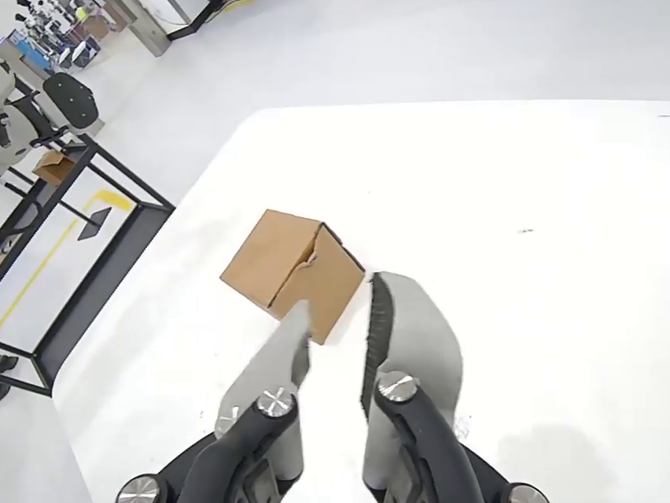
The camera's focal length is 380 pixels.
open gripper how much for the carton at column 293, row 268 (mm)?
Edge to edge, the carton at column 293, row 268 spans 111 millimetres.
